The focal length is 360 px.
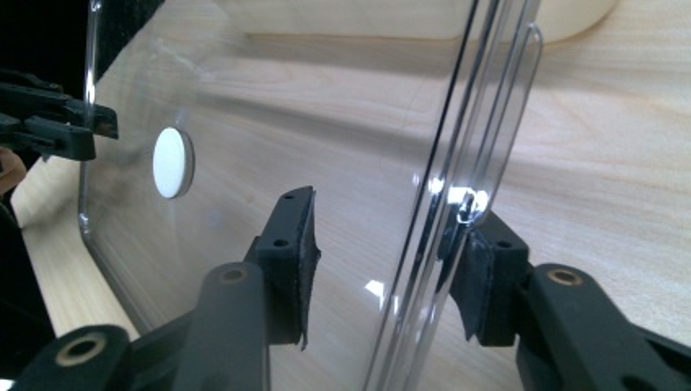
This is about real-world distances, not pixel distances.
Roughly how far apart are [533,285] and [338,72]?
7.42 inches

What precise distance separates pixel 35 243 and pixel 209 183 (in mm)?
230

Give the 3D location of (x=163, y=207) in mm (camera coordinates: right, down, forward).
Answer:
(-130, 9, 253)

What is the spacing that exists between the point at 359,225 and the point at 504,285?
0.319ft

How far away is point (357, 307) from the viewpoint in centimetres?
14.7

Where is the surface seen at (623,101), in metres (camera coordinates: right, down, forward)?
(0.105, -0.035, 0.132)

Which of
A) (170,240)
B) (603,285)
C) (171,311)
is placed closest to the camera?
(603,285)

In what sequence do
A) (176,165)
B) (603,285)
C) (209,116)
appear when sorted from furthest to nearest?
(209,116), (176,165), (603,285)

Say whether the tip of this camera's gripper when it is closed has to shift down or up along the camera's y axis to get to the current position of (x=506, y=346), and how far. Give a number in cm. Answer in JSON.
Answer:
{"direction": "down", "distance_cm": 2.5}

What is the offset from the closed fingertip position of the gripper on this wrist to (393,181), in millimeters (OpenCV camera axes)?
(14, -13, 54)

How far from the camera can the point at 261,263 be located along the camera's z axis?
0.239 feet

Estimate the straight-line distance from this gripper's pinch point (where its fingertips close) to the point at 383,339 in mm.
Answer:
43

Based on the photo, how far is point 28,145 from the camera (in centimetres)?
23.9

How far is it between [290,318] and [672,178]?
0.421 ft

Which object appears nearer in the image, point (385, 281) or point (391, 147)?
point (385, 281)

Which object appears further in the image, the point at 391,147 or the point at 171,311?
the point at 171,311

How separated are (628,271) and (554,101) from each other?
2.85 inches

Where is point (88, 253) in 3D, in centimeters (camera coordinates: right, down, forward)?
(-20.2, 4.6, 27.7)

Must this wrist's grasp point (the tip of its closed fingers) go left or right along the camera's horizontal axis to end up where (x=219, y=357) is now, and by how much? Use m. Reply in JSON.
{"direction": "left", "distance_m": 0.027}

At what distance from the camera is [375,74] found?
0.678 ft

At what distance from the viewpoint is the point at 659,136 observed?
0.122 meters

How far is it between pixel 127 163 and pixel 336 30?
215mm

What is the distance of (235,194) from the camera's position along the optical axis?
220mm

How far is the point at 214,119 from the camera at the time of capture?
27.4cm

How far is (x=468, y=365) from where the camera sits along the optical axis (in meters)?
0.118

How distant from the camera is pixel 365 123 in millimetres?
193

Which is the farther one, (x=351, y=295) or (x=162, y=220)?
(x=162, y=220)
